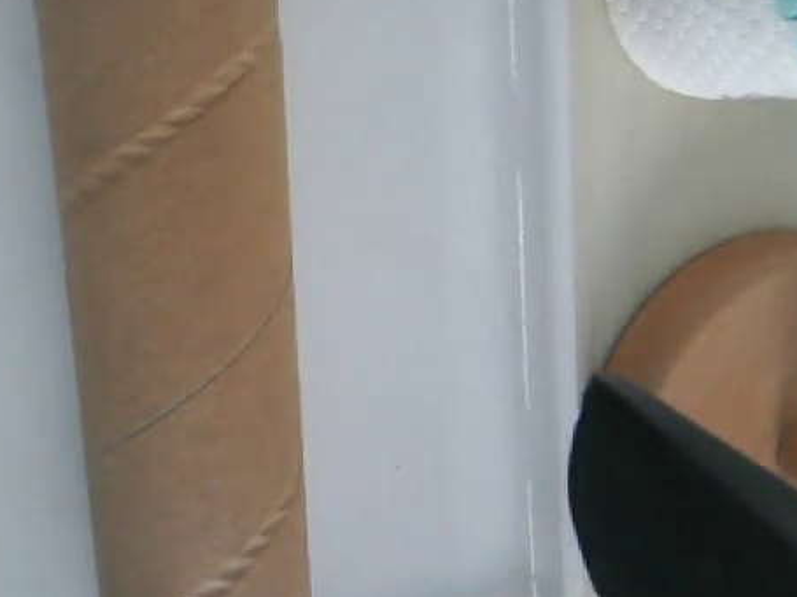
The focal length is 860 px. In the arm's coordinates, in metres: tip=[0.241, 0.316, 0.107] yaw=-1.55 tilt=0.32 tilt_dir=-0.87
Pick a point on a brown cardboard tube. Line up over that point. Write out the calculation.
Brown cardboard tube: at (170, 224)
Where the gripper would land: (207, 325)
Error right in the picture ≈ -0.008 m
Error up in the picture ≈ 0.020 m
Picture right, in the arm's axes = (cos(yaw), sin(yaw)) = (cos(-1.55), sin(-1.55)) = (0.021, -1.000)
Picture up, in the arm's axes = (-sin(yaw), cos(yaw)) = (1.000, 0.021)
Move = error right × picture right + error up × picture up = -0.008 × (0.021, -1.000) + 0.020 × (1.000, 0.021) = (0.020, 0.008) m
New position = tip + move = (0.241, 0.316) + (0.020, 0.008) = (0.261, 0.324) m
Length of the move = √(0.020² + 0.008²) = 0.022 m
Already lined up (within 0.02 m)? 0.022 ≥ 0.02, so no
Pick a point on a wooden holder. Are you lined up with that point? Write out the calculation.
Wooden holder: at (740, 349)
Where the gripper would land: (207, 325)
Error right in the picture ≈ 0.163 m
Error up in the picture ≈ -0.027 m
Picture right, in the arm's axes = (cos(yaw), sin(yaw)) = (cos(-1.55), sin(-1.55)) = (0.021, -1.000)
Picture up, in the arm's axes = (-sin(yaw), cos(yaw)) = (1.000, 0.021)
Move = error right × picture right + error up × picture up = 0.163 × (0.021, -1.000) + (-0.027) × (1.000, 0.021) = (-0.024, -0.164) m
New position = tip + move = (0.241, 0.316) + (-0.024, -0.164) = (0.217, 0.152) m
Length of the move = √((-0.024)² + (-0.164)²) = 0.166 m
Lined up (within 0.02 m)? 0.166 ≥ 0.02, so no
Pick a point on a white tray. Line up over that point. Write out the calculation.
White tray: at (424, 172)
Where the gripper would land: (207, 325)
Error right in the picture ≈ 0.072 m
Error up in the picture ≈ 0.022 m
Picture right, in the arm's axes = (cos(yaw), sin(yaw)) = (cos(-1.55), sin(-1.55)) = (0.021, -1.000)
Picture up, in the arm's axes = (-sin(yaw), cos(yaw)) = (1.000, 0.021)
Move = error right × picture right + error up × picture up = 0.072 × (0.021, -1.000) + 0.022 × (1.000, 0.021) = (0.024, -0.072) m
New position = tip + move = (0.241, 0.316) + (0.024, -0.072) = (0.265, 0.244) m
Length of the move = √(0.024² + (-0.072)²) = 0.076 m
Already lined up (within 0.02 m)? 0.076 ≥ 0.02, so no
